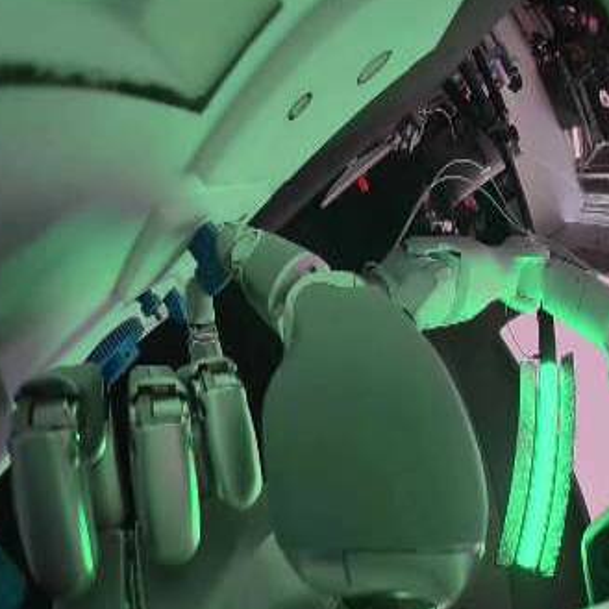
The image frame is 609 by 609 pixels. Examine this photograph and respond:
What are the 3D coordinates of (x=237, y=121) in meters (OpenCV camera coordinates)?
(-0.020, -0.050, 0.074)

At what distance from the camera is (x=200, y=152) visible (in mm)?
78

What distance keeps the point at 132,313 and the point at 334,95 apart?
0.556ft

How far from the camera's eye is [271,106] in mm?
75

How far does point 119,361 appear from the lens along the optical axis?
0.472 ft

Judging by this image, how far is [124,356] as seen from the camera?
0.481 feet

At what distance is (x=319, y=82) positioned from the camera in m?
0.084

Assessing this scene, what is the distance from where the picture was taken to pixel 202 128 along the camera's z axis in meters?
0.069

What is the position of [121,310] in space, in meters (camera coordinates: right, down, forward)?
(-0.112, 0.000, 0.125)

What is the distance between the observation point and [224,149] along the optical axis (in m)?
0.078

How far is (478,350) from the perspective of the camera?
71.41 inches

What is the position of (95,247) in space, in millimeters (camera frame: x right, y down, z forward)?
(-66, -17, 61)

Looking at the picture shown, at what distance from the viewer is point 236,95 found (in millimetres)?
69

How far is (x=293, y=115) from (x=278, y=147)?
0.078 ft

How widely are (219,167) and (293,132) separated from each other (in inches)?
1.96

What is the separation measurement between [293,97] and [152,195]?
5.7cm
